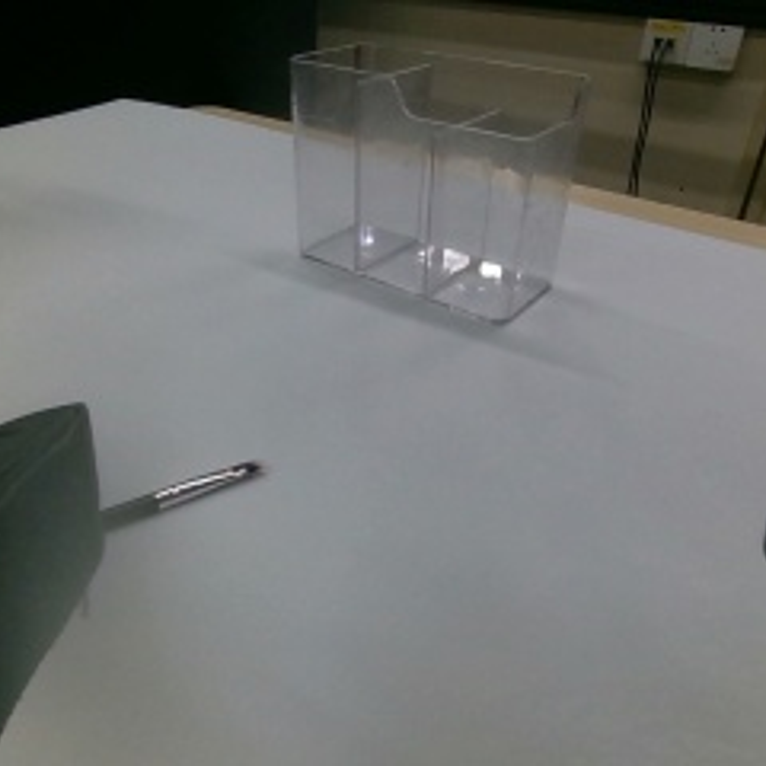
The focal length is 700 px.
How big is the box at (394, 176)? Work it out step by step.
Actual size: about 12.9 cm
Edges: (299, 163), (565, 201)
Size in pixels = sqrt((565 - 299)^2 + (201 - 163)^2) = 269 px
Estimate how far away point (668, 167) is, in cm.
139.4
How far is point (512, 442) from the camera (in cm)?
25.0
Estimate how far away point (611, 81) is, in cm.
136.9
